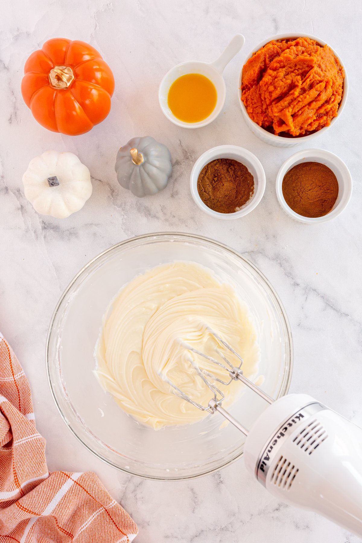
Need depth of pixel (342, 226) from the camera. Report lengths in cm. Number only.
51.8
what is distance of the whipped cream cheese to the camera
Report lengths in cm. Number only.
46.7
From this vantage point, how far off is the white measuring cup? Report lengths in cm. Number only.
50.1
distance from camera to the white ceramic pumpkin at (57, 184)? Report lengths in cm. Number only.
49.7
